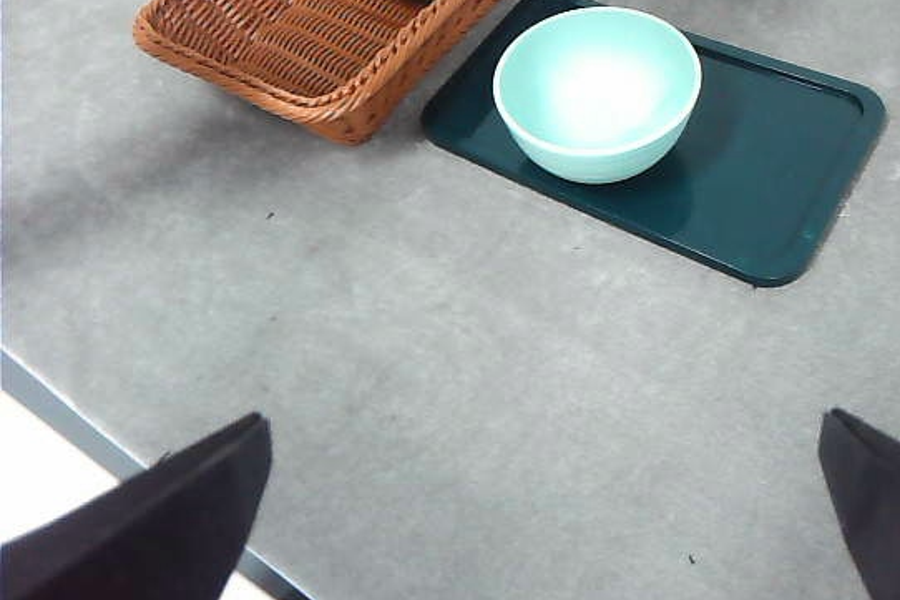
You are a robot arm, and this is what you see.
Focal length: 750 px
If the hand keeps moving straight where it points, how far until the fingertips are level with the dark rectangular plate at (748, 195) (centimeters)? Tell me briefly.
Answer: Approx. 32.2cm.
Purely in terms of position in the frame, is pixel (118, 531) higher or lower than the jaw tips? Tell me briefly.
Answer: Pixel (118, 531) is lower in the frame.
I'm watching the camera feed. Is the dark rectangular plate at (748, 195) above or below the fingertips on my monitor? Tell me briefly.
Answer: The dark rectangular plate at (748, 195) appears above the fingertips in the photo.
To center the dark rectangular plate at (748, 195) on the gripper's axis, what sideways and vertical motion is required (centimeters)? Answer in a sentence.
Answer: The gripper should go 12.0cm to the right and 5.5cm down.
